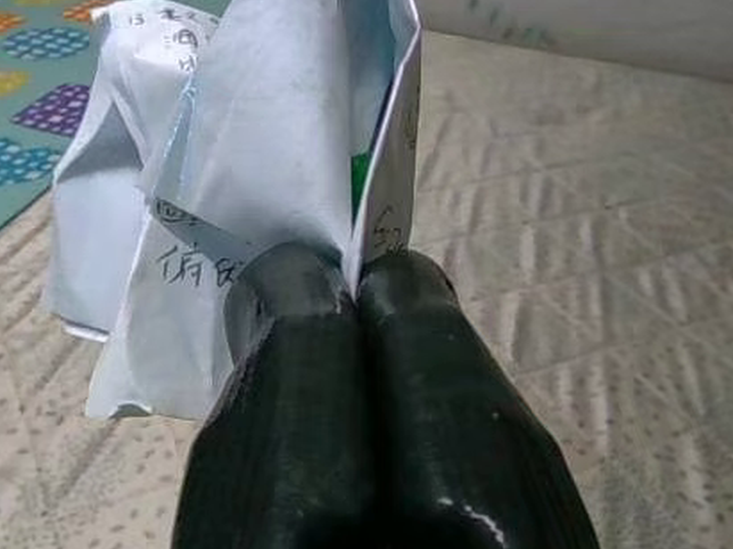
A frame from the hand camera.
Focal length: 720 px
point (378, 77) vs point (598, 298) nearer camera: point (378, 77)
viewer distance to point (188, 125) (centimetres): 11.5
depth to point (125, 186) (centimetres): 13.6
